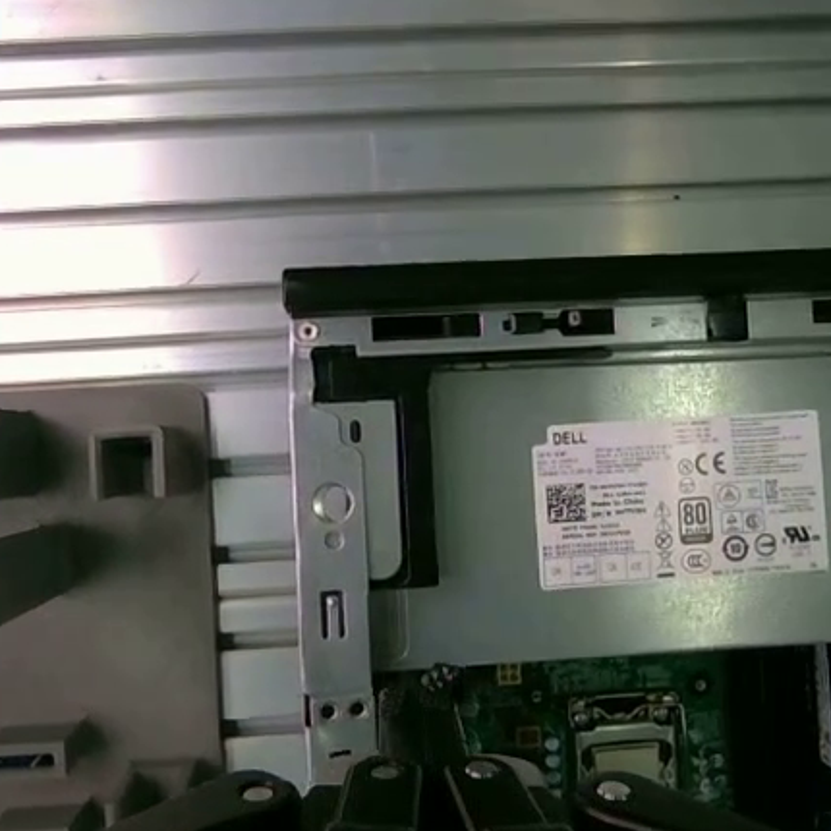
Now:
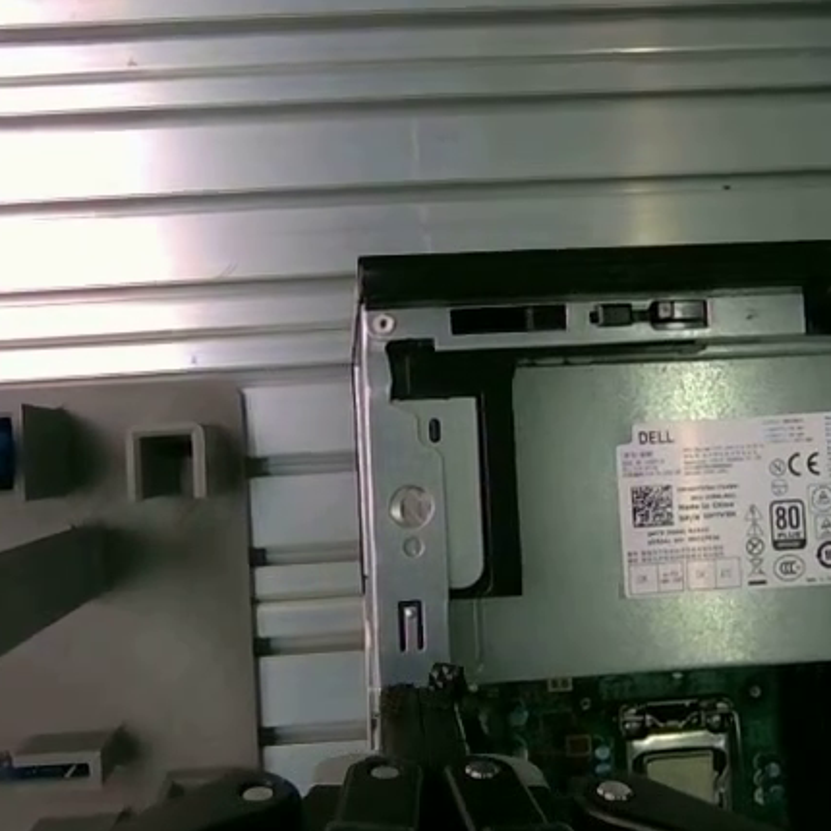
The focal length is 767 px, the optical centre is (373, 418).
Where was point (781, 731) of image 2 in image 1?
[726, 723]
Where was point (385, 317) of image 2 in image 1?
[309, 325]
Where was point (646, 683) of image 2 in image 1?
[595, 676]
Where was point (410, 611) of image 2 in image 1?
[332, 601]
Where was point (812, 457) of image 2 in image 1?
[718, 456]
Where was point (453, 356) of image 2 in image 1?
[373, 362]
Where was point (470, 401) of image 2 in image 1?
[388, 403]
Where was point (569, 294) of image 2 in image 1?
[483, 304]
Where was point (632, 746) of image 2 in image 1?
[581, 738]
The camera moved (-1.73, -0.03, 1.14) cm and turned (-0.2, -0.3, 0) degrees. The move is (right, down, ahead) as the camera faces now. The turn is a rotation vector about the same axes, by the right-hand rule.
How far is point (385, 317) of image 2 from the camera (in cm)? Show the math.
Match in image 1: (309, 325)
Lens distortion: small
With the camera's turn undone = (309, 325) rotated by (0.2, 0.3, 0) degrees = (313, 322)
Disparity in x = 313 - 385 = -72 px
Pixels from centre = 313 - 373 = -60 px
Depth = (focal length * move right - pixels from centre * move ahead) / disparity = (767 * (-1.73) - (-60) * 1.14) / (-72) = (-1326.91 - (-68.4)) / (-72) = -1258.51 / (-72) = 17.5 cm
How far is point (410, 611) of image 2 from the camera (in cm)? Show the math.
Match in image 1: (332, 601)
Lens distortion: small
With the camera's turn undone = (332, 601) rotated by (0.2, 0.3, 0) degrees = (336, 598)
Disparity in x = 336 - 410 = -74 px
Pixels from centre = 336 - 373 = -37 px
Depth = (focal length * move right - pixels from centre * move ahead) / disparity = (767 * (-1.73) - (-37) * 1.14) / (-74) = (-1326.91 - (-42.18)) / (-74) = -1284.73 / (-74) = 17.4 cm
